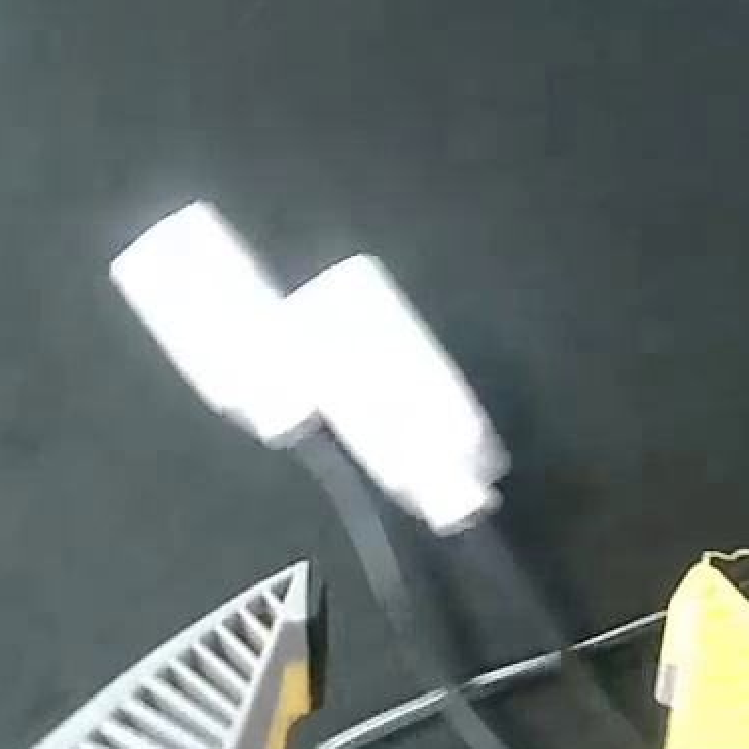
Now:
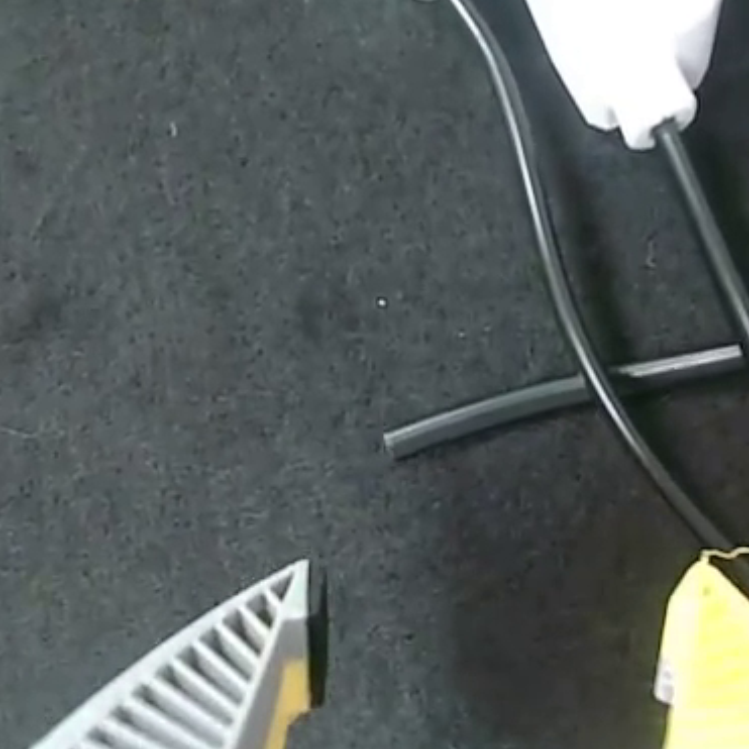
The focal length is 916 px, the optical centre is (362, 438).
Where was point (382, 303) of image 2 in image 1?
hidden
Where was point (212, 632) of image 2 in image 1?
on the gripper
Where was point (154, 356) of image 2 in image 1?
hidden
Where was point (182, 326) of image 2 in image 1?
hidden
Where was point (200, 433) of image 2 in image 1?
out of view
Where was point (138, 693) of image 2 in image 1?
on the gripper
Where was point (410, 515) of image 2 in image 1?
out of view
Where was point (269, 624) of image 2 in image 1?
on the gripper
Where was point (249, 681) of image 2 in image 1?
on the gripper
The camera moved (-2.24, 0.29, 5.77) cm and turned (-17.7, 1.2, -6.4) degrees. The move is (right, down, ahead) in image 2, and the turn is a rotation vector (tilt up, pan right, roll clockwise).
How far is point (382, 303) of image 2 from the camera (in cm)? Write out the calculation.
Same point in image 1: hidden, so can't triangulate
Depth by eye ~ 15.5 cm
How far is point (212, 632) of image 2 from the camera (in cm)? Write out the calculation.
Same point in image 1: it moves with the camera, so can't triangulate
Depth by eye ~ 10.9 cm
